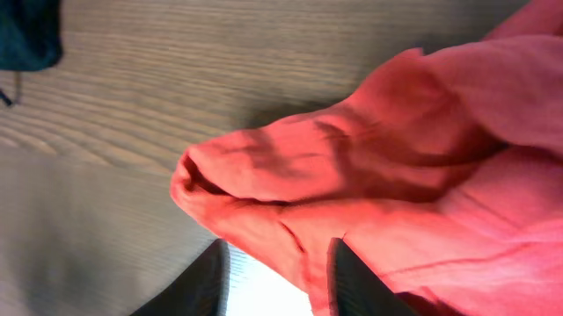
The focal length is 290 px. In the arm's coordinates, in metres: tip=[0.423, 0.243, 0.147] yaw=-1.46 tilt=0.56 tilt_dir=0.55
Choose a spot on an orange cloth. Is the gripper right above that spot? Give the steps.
Orange cloth: at (413, 171)
Spot straight below the gripper: (311, 226)
Error right in the image ≈ 0.058 m
Error up in the image ≈ 0.032 m
Image right, in the arm's axes = (cos(yaw), sin(yaw)) = (cos(-1.46), sin(-1.46)) = (0.111, -0.994)
Image up, in the arm's axes = (-sin(yaw), cos(yaw)) = (0.994, 0.111)
Move = error right × image right + error up × image up = 0.058 × (0.111, -0.994) + 0.032 × (0.994, 0.111) = (0.038, -0.054) m
Target = tip + move = (0.423, 0.243) + (0.038, -0.054) = (0.461, 0.189) m
Length of the move = √(0.038² + (-0.054)²) = 0.066 m
Lined up (within 0.02 m)? 0.066 ≥ 0.02, so no
